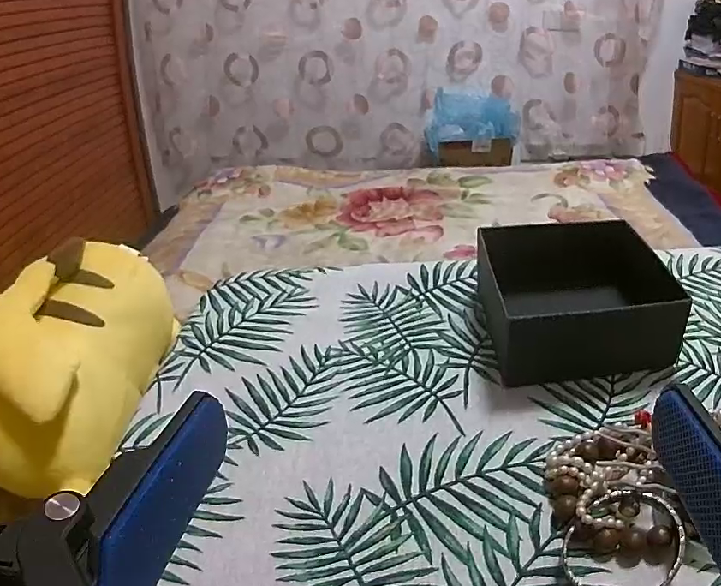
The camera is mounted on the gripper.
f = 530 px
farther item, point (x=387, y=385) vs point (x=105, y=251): point (x=105, y=251)
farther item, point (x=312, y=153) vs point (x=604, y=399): point (x=312, y=153)
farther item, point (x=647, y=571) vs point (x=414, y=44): point (x=414, y=44)
